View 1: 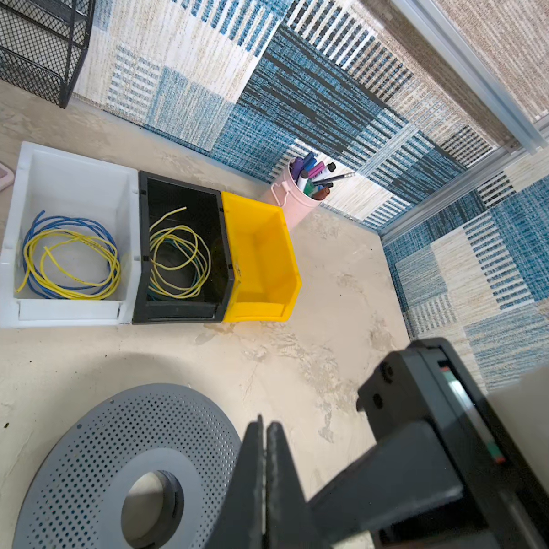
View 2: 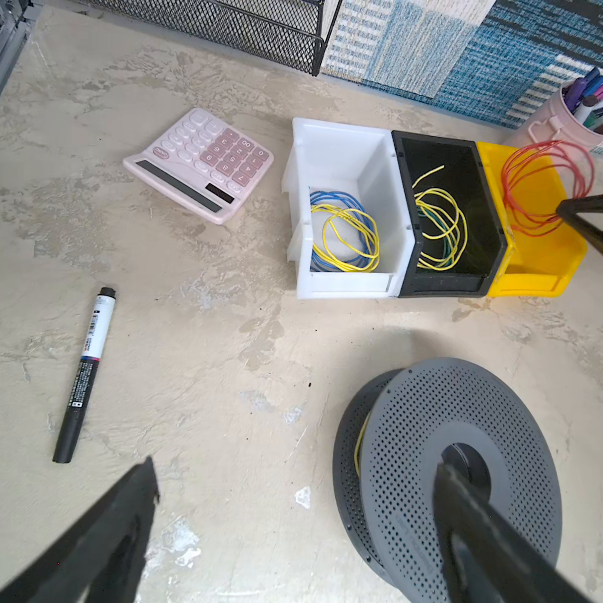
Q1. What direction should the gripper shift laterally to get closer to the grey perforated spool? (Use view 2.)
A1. Right

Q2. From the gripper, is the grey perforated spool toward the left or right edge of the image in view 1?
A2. Left

